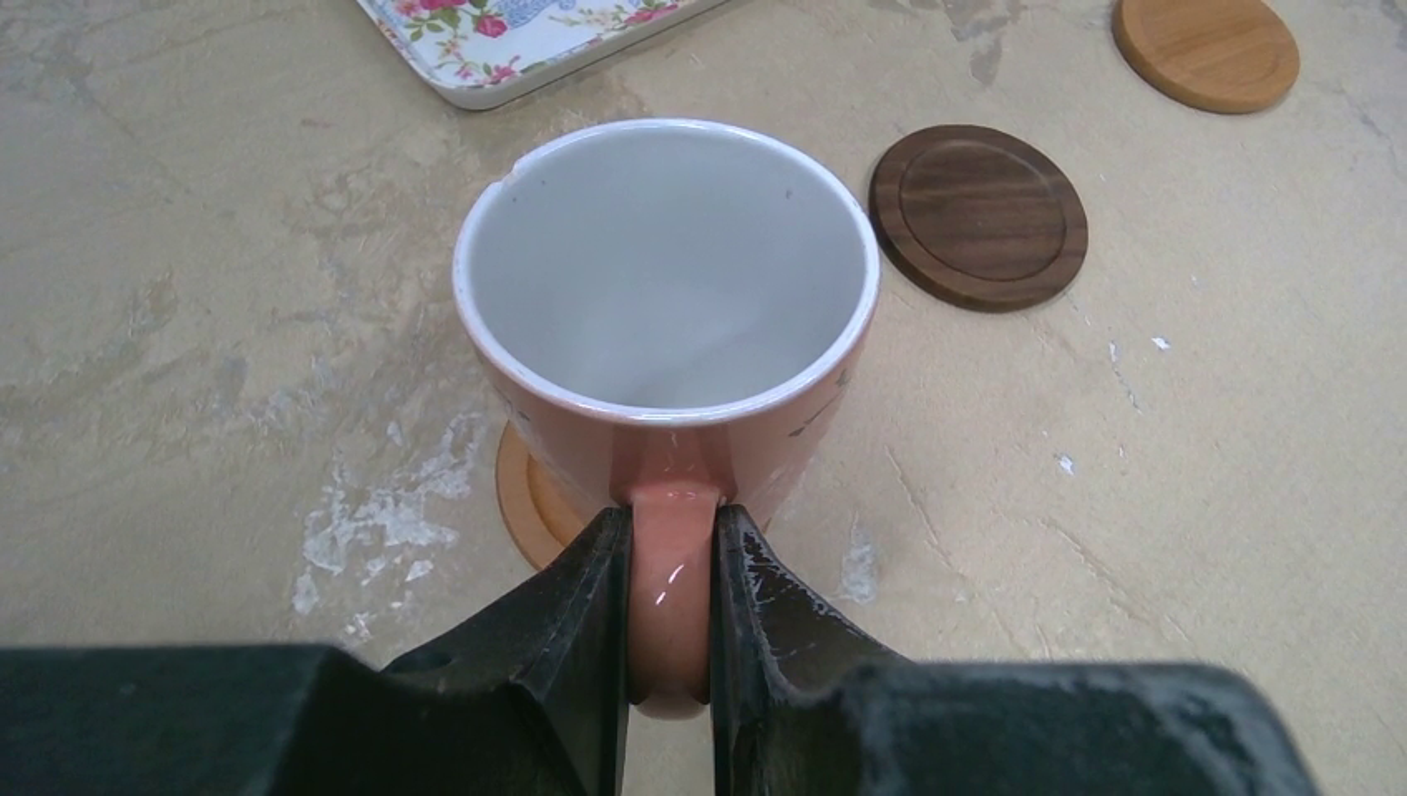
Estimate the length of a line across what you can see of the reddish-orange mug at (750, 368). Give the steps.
Physical size ≈ 6.7 cm
Opposite edges: (542, 462), (871, 315)
Size in the image = √((871 - 542)² + (462 - 315)²) = 360 px
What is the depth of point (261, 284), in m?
0.249
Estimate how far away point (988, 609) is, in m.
0.228
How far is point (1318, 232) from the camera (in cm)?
30.6
